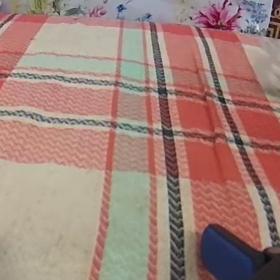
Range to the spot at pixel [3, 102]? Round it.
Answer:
About 9 in
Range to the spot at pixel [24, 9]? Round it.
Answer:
About 16 in
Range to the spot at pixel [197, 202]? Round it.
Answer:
About 7 in
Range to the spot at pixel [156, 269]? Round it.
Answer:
About 6 in
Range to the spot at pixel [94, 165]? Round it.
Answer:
About 7 in
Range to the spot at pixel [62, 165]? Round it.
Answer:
About 7 in
